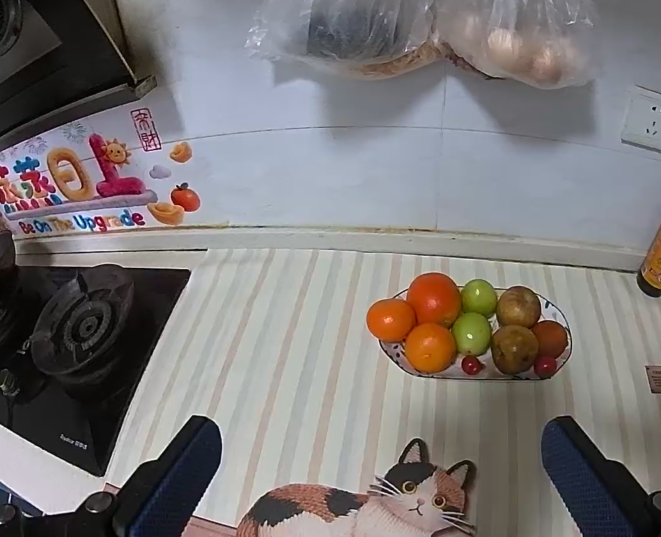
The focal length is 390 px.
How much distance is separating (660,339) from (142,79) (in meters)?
0.869

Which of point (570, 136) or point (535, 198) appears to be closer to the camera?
point (570, 136)

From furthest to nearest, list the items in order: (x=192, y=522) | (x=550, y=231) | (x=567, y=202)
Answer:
(x=550, y=231), (x=567, y=202), (x=192, y=522)

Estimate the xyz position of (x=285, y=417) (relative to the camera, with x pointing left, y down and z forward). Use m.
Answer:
(0.061, 0.189, 0.477)

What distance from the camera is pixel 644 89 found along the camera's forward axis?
0.355 meters

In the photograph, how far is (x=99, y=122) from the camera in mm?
573

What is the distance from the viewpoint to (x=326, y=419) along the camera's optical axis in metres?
0.468

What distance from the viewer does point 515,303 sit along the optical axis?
0.471 meters

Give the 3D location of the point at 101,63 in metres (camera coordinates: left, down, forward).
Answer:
(0.301, -0.267, 0.394)

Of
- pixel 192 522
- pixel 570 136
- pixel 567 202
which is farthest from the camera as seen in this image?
pixel 567 202

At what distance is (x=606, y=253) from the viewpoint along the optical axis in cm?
55.5

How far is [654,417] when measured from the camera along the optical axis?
0.374 m

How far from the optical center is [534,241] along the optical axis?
58.6cm

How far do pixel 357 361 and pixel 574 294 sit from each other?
37.0 cm

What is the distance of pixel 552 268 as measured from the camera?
59.3cm

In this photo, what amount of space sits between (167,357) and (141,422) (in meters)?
0.112

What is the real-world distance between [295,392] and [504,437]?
0.904 ft

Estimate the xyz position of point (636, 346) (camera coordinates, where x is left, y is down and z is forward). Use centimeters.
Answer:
(-46.6, 11.1, 45.9)

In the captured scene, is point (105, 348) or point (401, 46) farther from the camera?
point (105, 348)

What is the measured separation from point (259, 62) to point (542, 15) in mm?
351

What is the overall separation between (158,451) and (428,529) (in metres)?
0.362

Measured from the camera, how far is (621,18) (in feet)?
0.997

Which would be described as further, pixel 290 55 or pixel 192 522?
pixel 192 522
